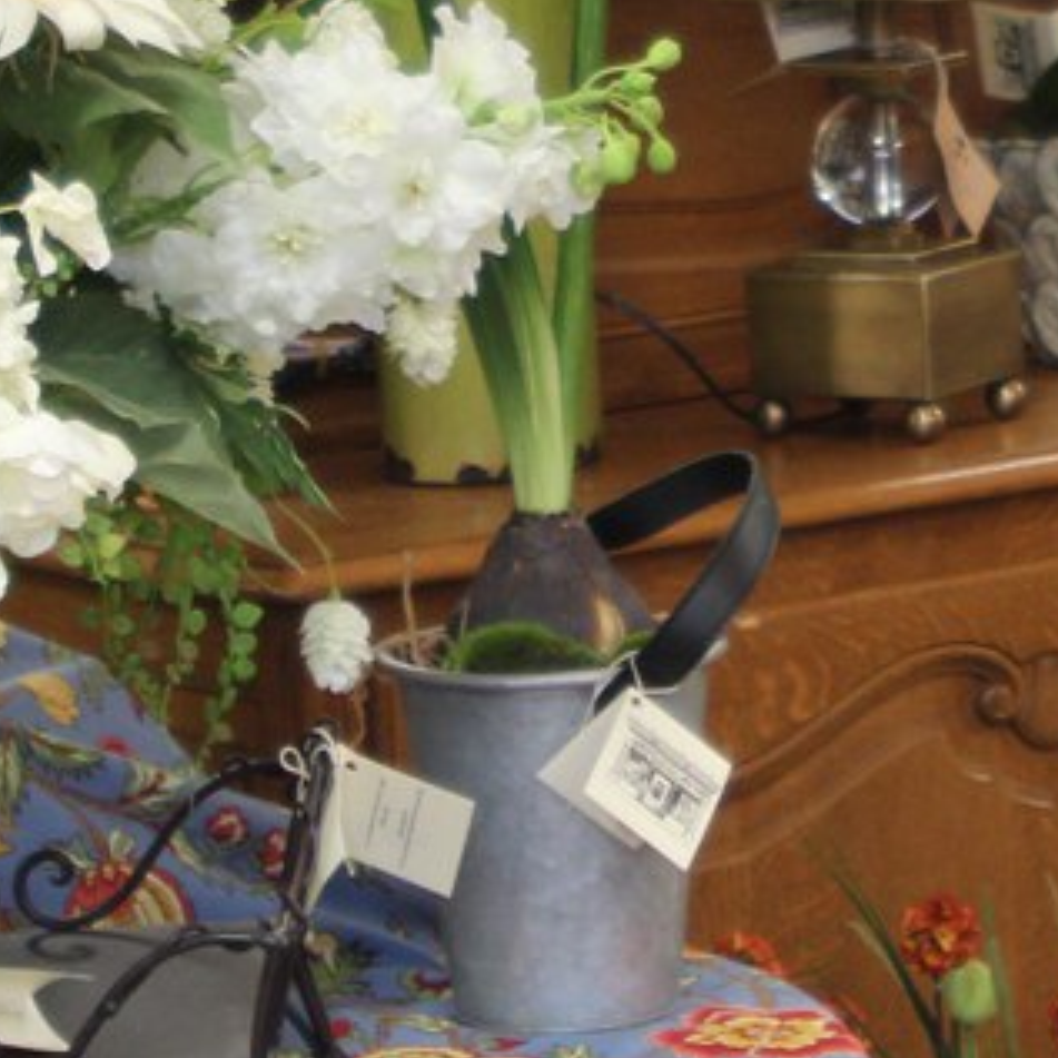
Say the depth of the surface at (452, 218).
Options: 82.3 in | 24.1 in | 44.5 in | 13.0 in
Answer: 82.3 in
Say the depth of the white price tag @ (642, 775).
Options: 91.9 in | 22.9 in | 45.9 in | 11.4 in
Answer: 91.9 in
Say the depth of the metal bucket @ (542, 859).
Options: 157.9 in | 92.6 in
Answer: 92.6 in
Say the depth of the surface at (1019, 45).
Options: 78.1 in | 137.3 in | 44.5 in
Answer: 137.3 in
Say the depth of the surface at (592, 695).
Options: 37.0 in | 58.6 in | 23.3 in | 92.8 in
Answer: 92.8 in
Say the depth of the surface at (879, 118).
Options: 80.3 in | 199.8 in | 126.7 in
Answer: 126.7 in
